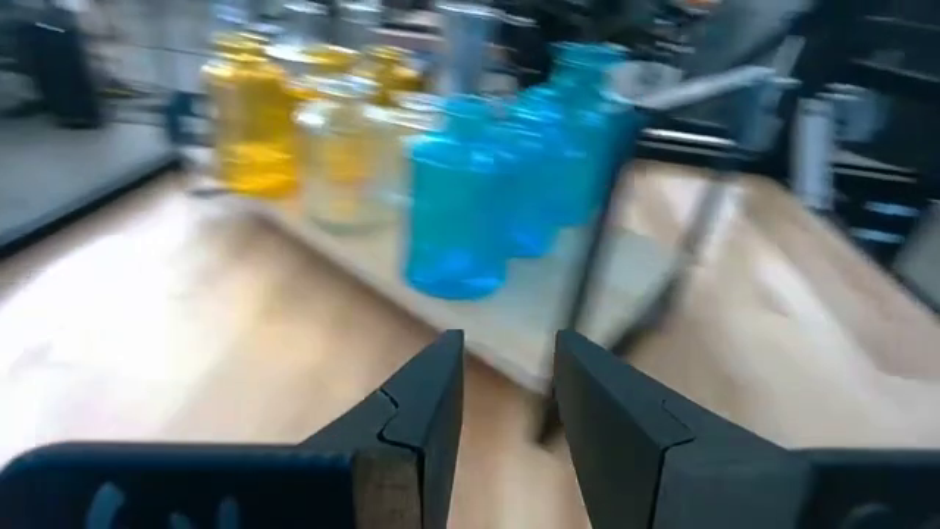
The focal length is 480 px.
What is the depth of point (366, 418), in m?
0.064
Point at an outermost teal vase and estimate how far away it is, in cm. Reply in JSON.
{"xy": [456, 241], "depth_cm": 27.4}
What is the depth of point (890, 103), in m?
0.687
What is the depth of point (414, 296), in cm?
28.6
